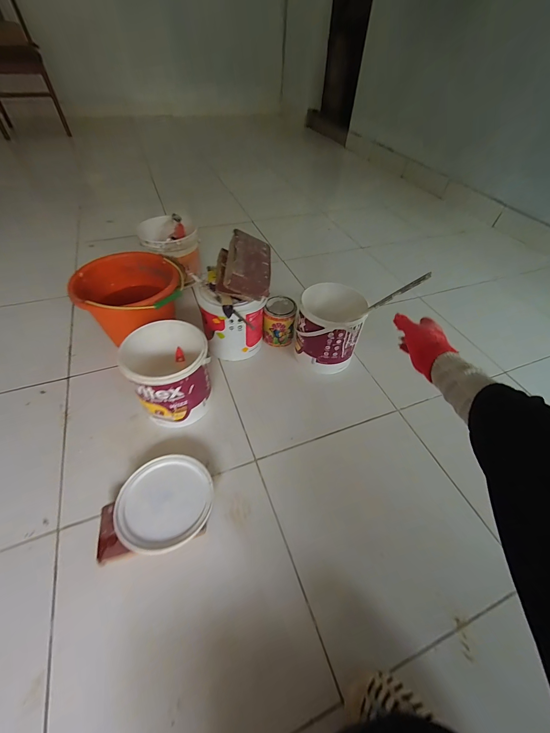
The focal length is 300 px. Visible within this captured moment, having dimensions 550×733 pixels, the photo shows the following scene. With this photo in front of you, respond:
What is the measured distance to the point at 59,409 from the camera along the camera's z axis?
0.74 meters

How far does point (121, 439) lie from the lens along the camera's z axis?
0.70 meters

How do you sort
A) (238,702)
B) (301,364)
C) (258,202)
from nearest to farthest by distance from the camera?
1. (238,702)
2. (301,364)
3. (258,202)

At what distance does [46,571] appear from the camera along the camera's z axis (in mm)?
548

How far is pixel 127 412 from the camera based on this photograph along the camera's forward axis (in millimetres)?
750

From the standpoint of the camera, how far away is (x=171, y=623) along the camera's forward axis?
0.49 metres

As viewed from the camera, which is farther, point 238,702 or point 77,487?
point 77,487

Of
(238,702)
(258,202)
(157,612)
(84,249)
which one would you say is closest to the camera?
(238,702)

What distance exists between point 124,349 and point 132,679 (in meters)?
0.55

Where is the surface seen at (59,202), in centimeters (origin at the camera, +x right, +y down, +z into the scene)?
(-134.1, -102.6, 184.9)

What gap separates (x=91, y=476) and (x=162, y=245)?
702mm

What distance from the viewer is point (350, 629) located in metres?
0.52

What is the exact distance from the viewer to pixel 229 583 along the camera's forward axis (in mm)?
535

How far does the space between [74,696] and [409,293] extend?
131.0cm

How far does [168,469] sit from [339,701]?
0.46 meters

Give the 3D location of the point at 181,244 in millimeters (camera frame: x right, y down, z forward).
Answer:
(-306, -397, 966)

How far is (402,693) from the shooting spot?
0.43 metres

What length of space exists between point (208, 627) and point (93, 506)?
314 millimetres

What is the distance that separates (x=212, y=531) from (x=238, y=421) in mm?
249

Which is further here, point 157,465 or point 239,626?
point 157,465

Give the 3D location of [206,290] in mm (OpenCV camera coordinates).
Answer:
(-179, -196, 768)

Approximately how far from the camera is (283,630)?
19.82 inches

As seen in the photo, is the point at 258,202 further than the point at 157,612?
Yes
